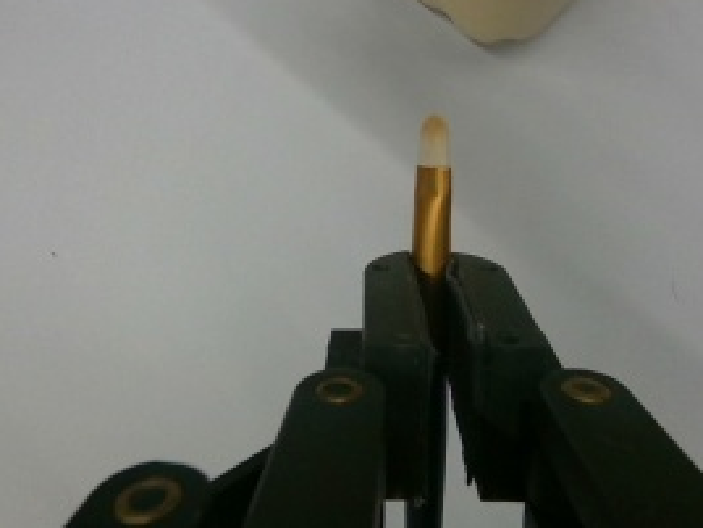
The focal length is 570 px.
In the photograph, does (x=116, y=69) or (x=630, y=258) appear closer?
(x=630, y=258)

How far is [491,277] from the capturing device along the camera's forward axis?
0.311 feet

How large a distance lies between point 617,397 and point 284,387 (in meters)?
0.14

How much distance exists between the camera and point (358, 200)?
198 mm

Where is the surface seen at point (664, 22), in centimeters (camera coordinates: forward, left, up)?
(19.1, -10.9, 8.4)

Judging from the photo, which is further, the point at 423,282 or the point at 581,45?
the point at 581,45

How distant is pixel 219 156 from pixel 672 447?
0.18 m

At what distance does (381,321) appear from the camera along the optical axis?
0.265 ft

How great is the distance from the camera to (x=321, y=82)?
0.21m

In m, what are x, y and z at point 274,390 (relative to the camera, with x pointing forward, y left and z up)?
(0.192, 0.026, -0.042)

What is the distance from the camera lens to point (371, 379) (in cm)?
7.2

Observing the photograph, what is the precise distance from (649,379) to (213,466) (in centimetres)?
14.4

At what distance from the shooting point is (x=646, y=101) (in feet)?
0.62

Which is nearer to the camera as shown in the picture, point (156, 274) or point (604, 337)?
point (604, 337)

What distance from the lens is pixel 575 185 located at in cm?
18.8

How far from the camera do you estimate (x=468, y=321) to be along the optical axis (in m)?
0.08

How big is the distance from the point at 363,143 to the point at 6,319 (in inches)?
5.61

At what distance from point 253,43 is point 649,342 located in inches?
6.82

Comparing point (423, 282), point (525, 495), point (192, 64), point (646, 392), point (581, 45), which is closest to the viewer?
point (525, 495)

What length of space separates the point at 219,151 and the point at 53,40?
83mm

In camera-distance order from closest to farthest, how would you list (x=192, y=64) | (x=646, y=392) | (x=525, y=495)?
(x=525, y=495) < (x=646, y=392) < (x=192, y=64)

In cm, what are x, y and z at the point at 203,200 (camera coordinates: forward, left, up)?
(20.6, 5.3, 2.2)

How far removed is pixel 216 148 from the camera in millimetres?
209
